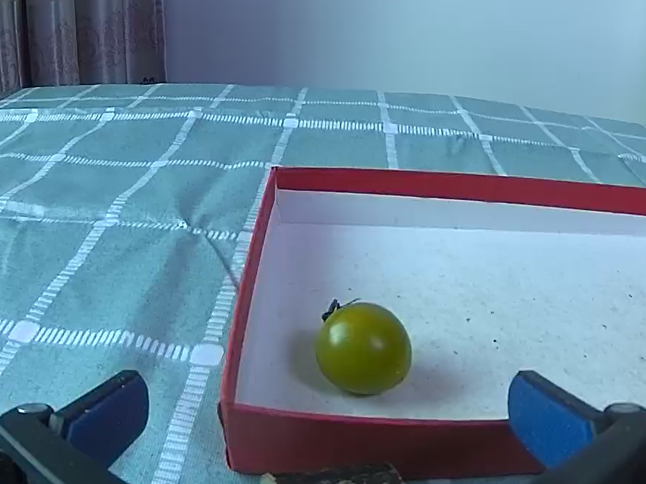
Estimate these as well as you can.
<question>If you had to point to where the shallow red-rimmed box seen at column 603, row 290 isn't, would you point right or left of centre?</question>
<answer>Left</answer>
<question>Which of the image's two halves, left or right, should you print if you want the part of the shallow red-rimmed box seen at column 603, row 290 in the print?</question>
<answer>Right</answer>
